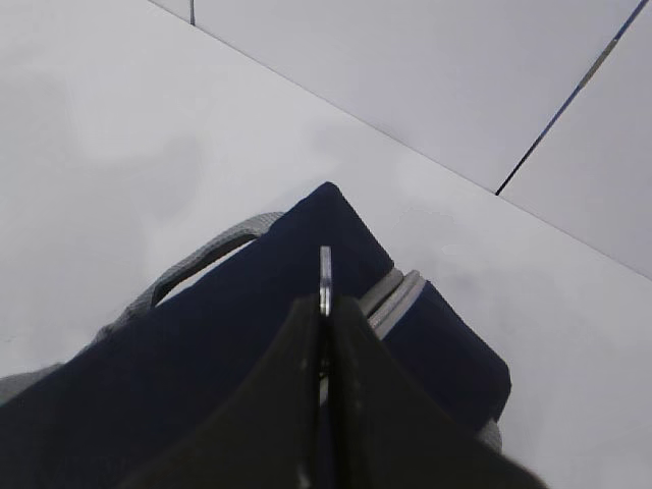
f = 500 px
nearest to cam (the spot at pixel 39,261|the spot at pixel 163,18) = The spot at pixel 39,261.
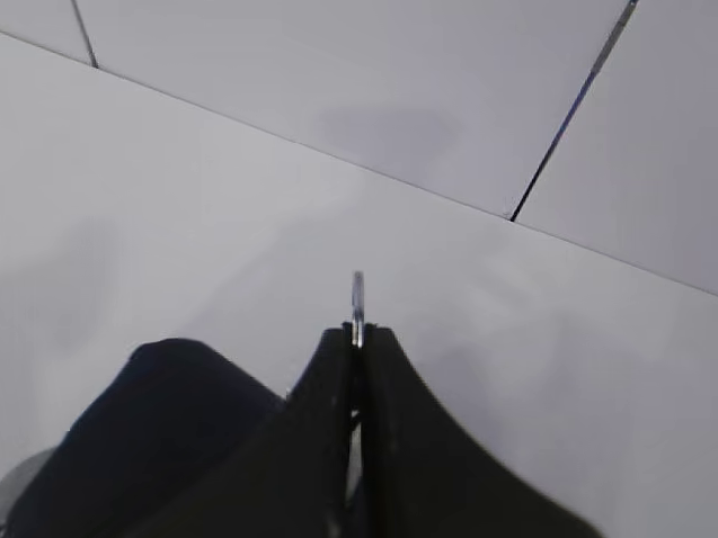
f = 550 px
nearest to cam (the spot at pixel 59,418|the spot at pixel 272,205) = The spot at pixel 59,418.
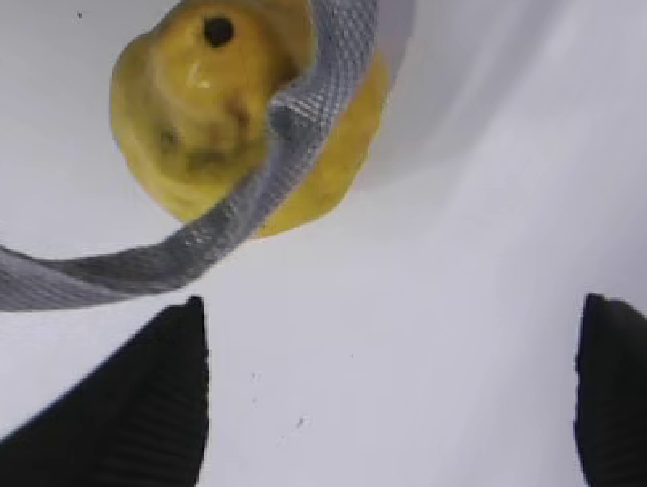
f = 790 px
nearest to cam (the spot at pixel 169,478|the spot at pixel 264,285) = The spot at pixel 169,478.
